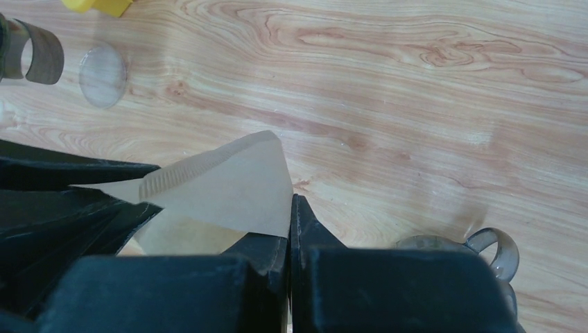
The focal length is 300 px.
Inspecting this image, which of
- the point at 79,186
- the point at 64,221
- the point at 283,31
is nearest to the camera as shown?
the point at 64,221

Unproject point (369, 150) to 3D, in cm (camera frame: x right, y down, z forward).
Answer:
(8.1, -1.4, 30.4)

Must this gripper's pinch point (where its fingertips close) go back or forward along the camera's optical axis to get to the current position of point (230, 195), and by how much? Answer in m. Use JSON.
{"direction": "back", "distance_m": 0.022}

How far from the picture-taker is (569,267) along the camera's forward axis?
0.844 ft

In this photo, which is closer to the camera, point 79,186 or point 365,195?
point 79,186

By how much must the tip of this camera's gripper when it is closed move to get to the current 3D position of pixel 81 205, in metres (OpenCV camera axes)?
(-0.074, -0.002, -0.036)

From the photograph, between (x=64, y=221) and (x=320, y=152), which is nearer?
(x=64, y=221)

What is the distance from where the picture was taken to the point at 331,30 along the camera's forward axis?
0.310 meters

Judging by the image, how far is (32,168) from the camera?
0.367 ft

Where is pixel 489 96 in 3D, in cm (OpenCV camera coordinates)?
(18.2, -6.3, 27.0)

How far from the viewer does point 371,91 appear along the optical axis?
301mm

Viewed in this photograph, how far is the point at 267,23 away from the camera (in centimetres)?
33.1

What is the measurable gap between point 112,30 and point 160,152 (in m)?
0.180

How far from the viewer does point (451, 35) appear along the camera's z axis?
0.277 metres

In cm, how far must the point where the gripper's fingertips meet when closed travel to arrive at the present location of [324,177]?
17.5

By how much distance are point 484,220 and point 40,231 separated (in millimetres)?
319

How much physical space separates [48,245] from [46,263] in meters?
0.013

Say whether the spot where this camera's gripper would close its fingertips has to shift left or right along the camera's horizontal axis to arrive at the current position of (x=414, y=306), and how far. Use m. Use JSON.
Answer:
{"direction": "right", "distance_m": 0.018}

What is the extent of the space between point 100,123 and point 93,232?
0.350 meters

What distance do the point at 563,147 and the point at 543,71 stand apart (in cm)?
6.8

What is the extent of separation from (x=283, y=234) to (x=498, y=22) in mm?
297

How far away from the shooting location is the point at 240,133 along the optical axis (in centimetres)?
34.6

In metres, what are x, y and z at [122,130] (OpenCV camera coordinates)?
(-0.228, -0.047, 0.399)

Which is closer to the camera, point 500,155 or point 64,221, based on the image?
point 64,221

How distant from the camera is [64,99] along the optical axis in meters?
0.428

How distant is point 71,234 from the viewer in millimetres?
114

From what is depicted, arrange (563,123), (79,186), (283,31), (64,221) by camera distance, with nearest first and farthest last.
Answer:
(64,221) < (79,186) < (563,123) < (283,31)
